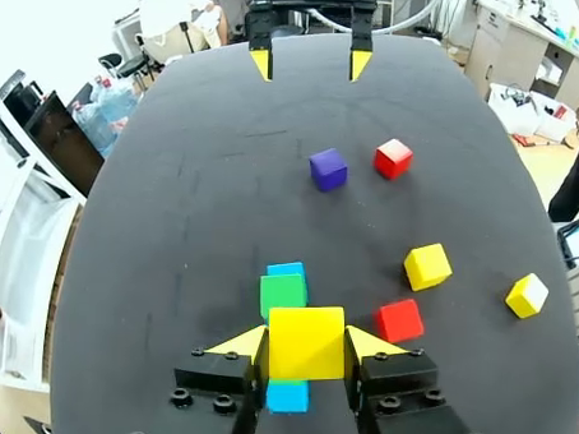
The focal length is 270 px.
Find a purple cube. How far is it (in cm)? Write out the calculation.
Pixel: (328, 167)
Endpoints: (312, 176), (346, 163)
Size in the image = √((346 - 312)² + (176 - 163)²) = 36 px
Real size ≈ 3.9 cm
Distance from the camera = focal length · real size / size in the image = 270 · 3.9 / 36 = 29.2 cm
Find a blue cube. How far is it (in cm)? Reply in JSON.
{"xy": [286, 397], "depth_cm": 17.3}
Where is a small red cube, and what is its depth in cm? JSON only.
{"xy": [399, 323], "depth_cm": 19.7}
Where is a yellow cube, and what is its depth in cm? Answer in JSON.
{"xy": [427, 266], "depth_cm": 21.7}
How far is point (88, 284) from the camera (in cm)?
26.4
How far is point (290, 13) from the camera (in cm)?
163.1
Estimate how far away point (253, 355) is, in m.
0.081
